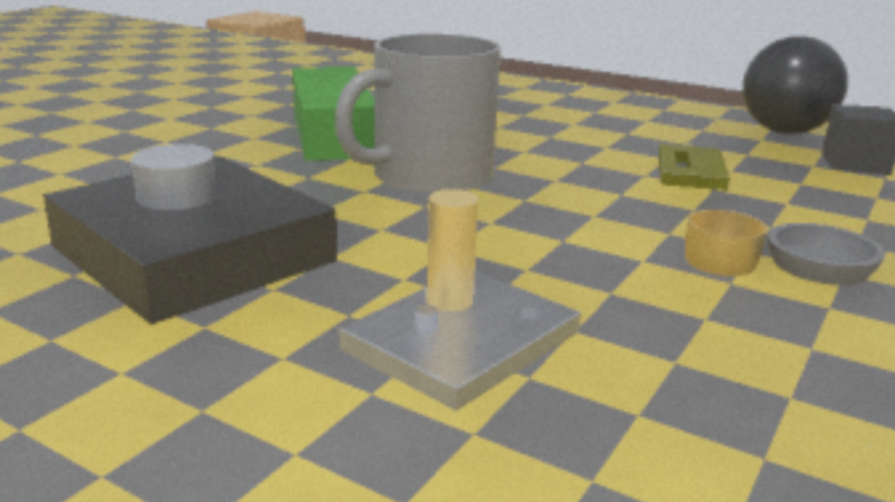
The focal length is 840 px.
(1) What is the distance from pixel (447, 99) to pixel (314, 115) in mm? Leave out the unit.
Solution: 106
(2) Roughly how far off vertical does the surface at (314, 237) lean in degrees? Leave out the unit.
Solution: 0
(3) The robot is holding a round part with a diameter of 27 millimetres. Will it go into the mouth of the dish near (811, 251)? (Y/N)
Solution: Y.
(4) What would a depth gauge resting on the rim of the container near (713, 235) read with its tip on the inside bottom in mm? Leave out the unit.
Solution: 19
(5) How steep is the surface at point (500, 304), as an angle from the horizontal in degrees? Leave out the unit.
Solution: 0
